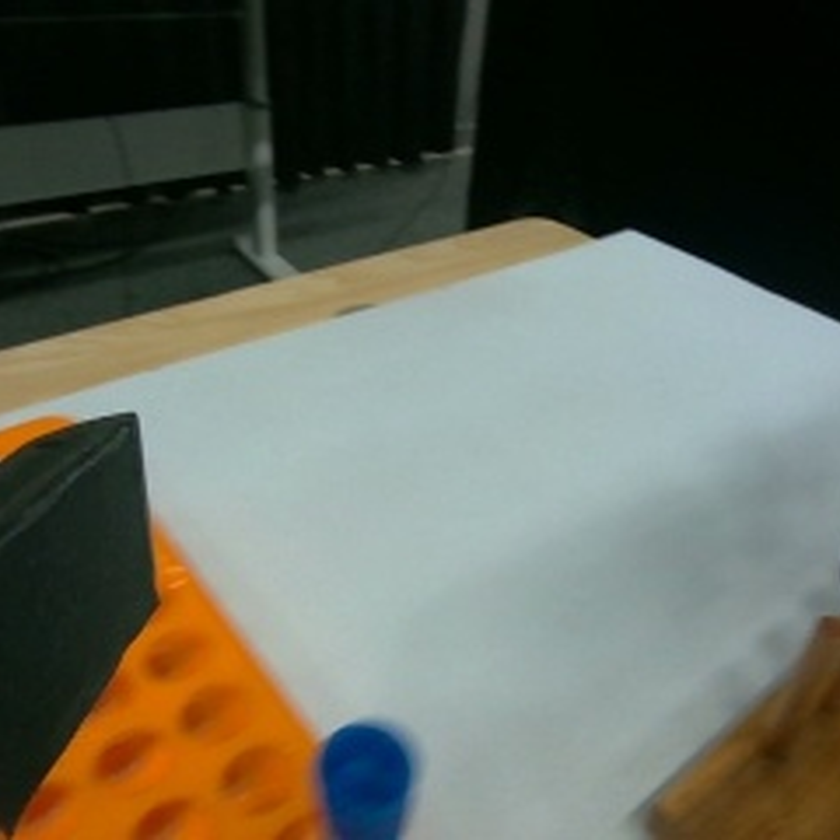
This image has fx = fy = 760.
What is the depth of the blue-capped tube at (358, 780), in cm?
12.1
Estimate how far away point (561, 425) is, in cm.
39.6
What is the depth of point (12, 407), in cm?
40.5
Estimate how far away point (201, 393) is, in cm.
39.5
